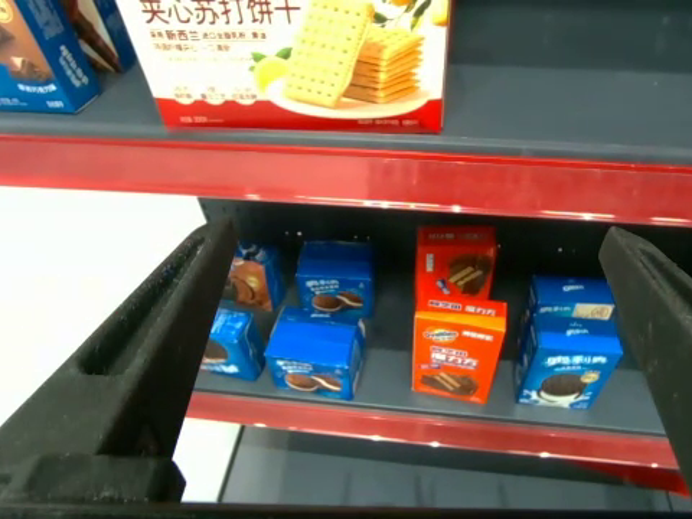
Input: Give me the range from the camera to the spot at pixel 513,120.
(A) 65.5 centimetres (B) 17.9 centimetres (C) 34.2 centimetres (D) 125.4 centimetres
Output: (C) 34.2 centimetres
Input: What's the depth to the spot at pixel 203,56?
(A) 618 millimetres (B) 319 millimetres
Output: (B) 319 millimetres
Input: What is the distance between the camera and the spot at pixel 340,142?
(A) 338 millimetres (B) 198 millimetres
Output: (A) 338 millimetres
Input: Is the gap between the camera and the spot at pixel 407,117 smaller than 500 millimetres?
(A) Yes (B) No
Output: (A) Yes
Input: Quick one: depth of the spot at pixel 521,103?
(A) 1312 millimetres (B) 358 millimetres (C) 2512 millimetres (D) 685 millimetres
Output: (B) 358 millimetres
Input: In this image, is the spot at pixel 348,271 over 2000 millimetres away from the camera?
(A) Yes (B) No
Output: (B) No
